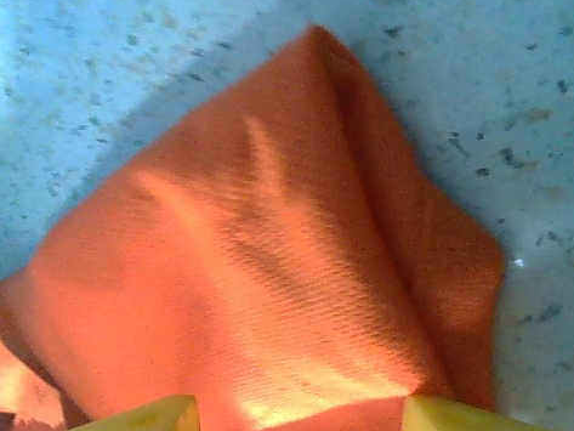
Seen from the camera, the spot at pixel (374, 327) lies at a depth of 8.6 cm.
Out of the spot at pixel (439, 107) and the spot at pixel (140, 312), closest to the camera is the spot at pixel (439, 107).
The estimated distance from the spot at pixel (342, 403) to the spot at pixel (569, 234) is 5.5 cm.
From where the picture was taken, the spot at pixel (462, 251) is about 8.2 cm away.
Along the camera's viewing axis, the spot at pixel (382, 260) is 8.6 cm out.
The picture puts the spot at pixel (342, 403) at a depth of 9.8 cm.
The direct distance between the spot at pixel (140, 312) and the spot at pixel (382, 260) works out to 8.3 cm.
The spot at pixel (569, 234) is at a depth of 7.2 cm.
